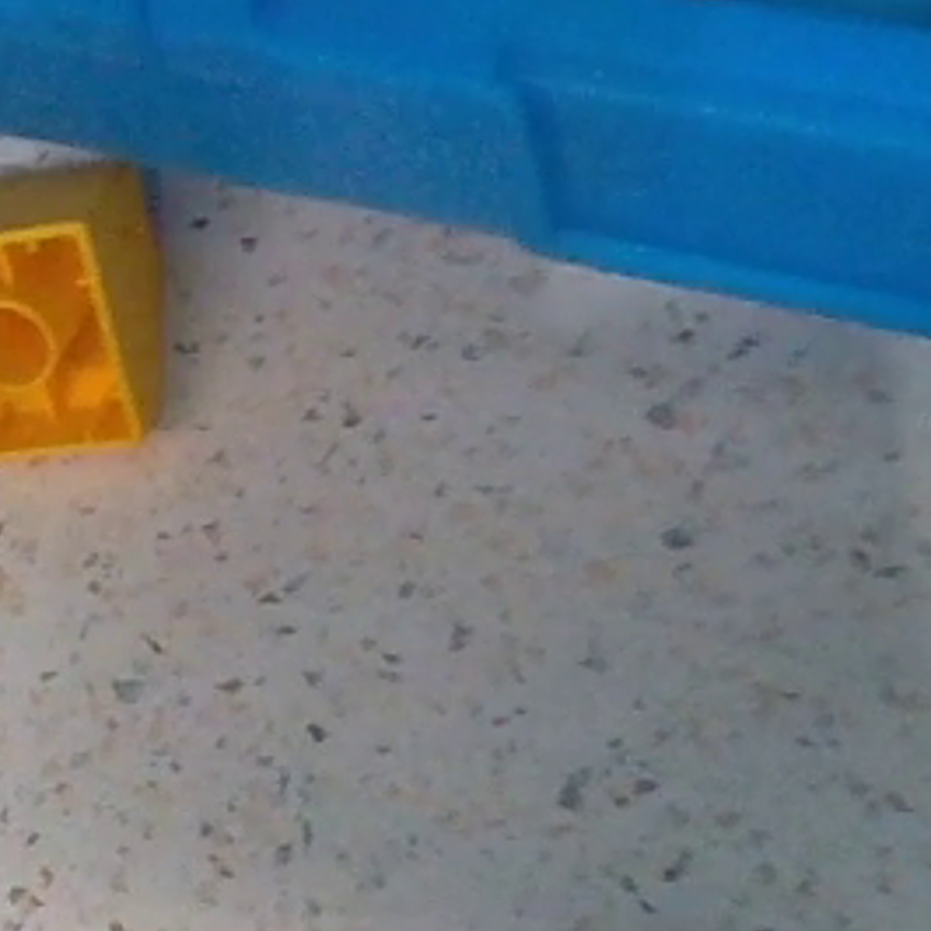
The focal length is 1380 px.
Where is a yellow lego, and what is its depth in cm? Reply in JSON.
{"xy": [12, 285], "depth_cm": 18.0}
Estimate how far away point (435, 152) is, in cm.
15.5
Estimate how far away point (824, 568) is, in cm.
17.8
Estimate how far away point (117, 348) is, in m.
0.181
